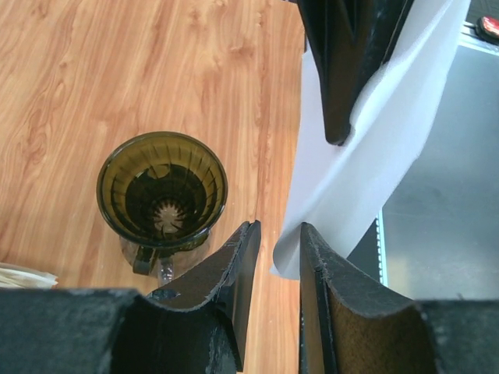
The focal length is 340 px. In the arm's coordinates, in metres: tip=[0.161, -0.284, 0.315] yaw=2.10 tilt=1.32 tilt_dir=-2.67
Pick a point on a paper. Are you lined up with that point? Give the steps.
Paper: pixel (348, 175)
Going straight down, the gripper lands at: (222, 302)
Gap right in the image ≈ 0.022 m
Gap up in the image ≈ 0.014 m
Image right, in the arm's axes = (cos(yaw), sin(yaw)) = (cos(2.10), sin(2.10)) = (-0.505, 0.863)
Image up, in the arm's axes = (-sin(yaw), cos(yaw)) = (-0.863, -0.505)
Move = gap right · image right + gap up · image up = 0.022 · (-0.505, 0.863) + 0.014 · (-0.863, -0.505) = (-0.023, 0.012) m
Goal = tip + move = (0.161, -0.284) + (-0.023, 0.012) = (0.138, -0.272) m
Distance to move = √((-0.023)² + 0.012²) = 0.026 m
Lined up (within 0.02 m)? 0.026 ≥ 0.02, so no
